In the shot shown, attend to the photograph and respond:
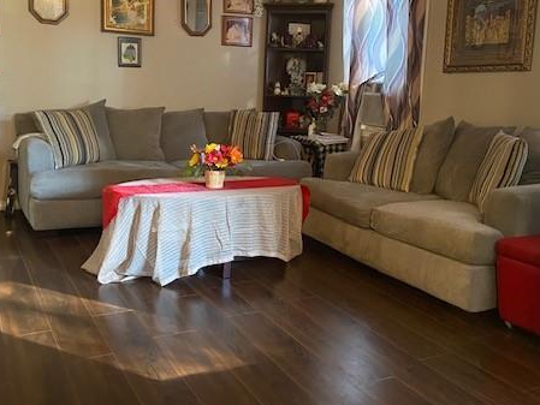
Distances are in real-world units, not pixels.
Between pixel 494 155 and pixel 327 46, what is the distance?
270 cm

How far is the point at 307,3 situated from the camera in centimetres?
573

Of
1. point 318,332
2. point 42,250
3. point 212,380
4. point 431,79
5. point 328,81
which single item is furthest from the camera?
point 328,81

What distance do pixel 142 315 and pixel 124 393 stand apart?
0.75m

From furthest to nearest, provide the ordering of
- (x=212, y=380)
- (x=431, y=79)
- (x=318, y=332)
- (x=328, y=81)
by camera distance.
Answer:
1. (x=328, y=81)
2. (x=431, y=79)
3. (x=318, y=332)
4. (x=212, y=380)

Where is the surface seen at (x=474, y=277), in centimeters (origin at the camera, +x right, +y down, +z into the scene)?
(103, 37, 298)

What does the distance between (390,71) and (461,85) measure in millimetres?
756

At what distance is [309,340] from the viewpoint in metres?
2.74

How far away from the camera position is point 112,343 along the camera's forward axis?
8.58ft

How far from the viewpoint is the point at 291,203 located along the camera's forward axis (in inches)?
148

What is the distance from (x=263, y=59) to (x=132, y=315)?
3726 millimetres

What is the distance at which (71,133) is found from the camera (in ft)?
15.0

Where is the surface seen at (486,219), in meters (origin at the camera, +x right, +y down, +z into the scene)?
(1.14, 0.09, 3.10)

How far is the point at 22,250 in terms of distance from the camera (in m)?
3.91

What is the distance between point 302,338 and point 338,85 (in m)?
3.24

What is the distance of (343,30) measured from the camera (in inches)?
218

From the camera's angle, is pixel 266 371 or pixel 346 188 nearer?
pixel 266 371

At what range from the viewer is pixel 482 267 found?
9.81 feet

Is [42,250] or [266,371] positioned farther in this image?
[42,250]

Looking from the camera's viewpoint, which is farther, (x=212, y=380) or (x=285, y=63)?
(x=285, y=63)

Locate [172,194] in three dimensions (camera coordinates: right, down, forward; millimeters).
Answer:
(-568, -50, 3378)

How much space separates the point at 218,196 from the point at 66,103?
94.0 inches

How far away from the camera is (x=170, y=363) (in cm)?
245
